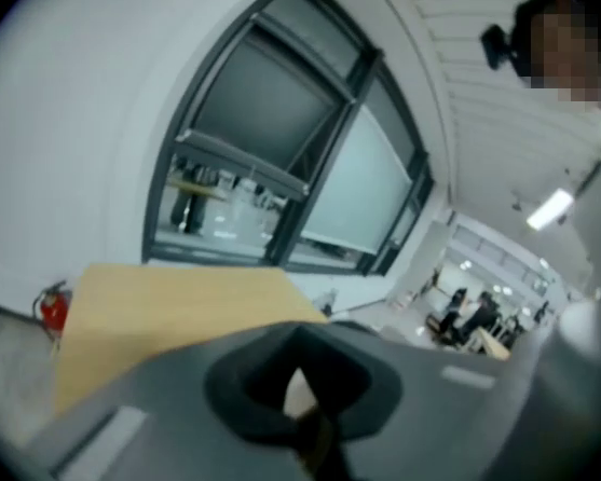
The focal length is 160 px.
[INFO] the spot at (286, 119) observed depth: 98 cm.
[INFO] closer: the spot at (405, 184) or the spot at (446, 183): The spot at (405, 184).
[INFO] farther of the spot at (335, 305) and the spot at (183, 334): The spot at (335, 305).
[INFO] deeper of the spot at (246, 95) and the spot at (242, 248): The spot at (242, 248).
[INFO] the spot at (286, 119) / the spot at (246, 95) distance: 31 cm.
